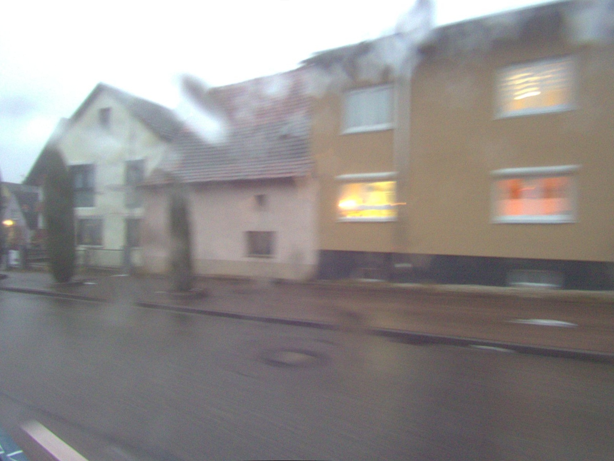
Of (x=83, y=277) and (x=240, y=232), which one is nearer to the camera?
(x=240, y=232)

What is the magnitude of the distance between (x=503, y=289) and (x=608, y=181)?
10.3 feet

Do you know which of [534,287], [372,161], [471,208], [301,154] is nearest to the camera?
[534,287]

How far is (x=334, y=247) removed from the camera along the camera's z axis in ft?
37.0

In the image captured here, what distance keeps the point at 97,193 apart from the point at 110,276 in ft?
20.6

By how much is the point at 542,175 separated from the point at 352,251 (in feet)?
16.2

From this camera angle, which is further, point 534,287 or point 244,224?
point 244,224

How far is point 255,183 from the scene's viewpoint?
12501 mm

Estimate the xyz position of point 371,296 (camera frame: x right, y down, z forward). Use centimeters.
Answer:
(180, 179, 1091)

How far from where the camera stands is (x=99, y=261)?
18263mm

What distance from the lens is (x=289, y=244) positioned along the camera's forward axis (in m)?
11.9

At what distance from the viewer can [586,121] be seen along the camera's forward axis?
8889 mm

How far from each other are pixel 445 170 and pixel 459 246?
192cm

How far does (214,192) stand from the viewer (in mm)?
13234

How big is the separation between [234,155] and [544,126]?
9442 mm

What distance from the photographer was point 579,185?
893 centimetres

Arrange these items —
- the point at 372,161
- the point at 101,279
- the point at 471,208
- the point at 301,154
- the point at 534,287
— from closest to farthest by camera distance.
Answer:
the point at 534,287
the point at 471,208
the point at 372,161
the point at 301,154
the point at 101,279

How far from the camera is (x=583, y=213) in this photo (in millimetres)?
8907

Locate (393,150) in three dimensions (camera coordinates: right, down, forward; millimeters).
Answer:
(2360, -2126, 10581)

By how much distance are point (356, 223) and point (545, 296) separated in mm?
4754

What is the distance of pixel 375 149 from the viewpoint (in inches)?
425

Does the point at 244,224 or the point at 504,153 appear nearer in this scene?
the point at 504,153

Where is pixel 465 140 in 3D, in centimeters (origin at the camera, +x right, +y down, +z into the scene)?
(396, -219, 984)
